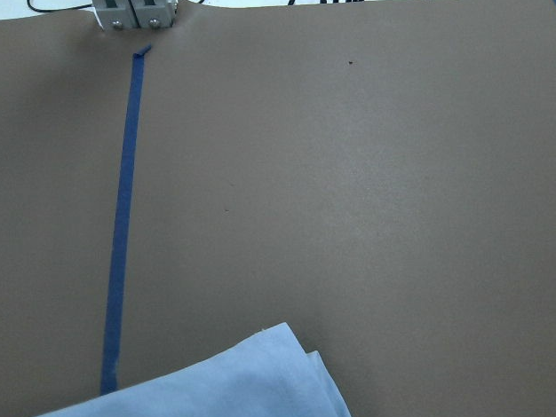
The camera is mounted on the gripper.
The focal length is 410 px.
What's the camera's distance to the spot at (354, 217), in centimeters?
Depth: 29.6cm.
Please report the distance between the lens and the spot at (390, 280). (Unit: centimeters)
I'd say 27.5cm.
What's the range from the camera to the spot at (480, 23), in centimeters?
38.6cm.
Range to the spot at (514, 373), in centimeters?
I'd say 25.0cm.
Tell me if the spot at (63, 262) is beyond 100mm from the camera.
yep
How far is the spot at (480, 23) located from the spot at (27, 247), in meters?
I get 0.429m.
